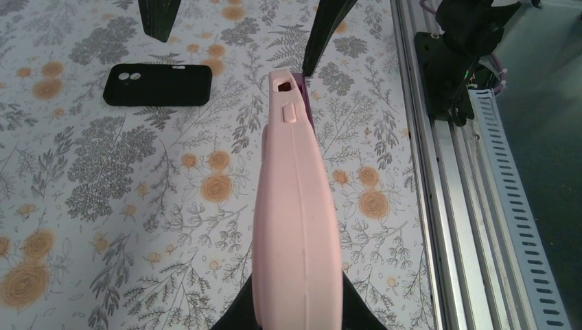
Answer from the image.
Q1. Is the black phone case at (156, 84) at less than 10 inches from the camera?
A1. no

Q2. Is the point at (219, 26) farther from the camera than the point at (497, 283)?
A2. yes

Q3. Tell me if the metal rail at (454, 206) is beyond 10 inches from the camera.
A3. yes

